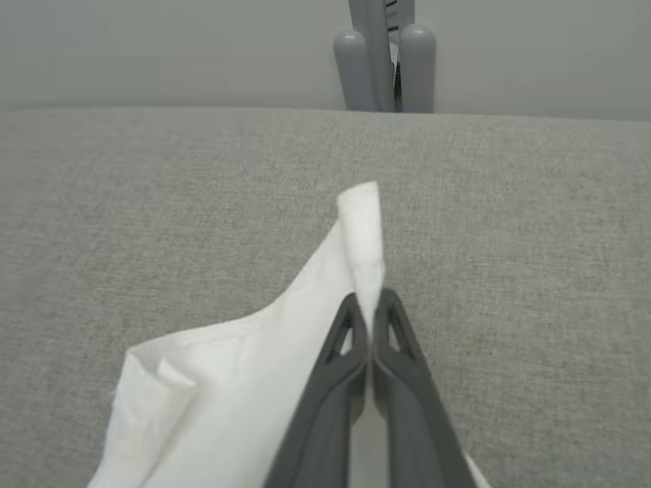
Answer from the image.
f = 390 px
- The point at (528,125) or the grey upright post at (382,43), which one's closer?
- The point at (528,125), by the look of it.
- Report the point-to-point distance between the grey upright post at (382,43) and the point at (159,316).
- Somewhere around 39.2 centimeters.
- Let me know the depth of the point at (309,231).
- It's about 17.5 centimeters away.
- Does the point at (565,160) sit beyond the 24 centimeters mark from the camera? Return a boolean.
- false
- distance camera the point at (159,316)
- Maybe 16.3 centimeters.
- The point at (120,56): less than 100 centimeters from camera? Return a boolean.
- true
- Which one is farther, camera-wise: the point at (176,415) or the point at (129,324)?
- The point at (129,324).
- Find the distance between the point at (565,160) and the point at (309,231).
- My estimate is 12.3 centimeters.
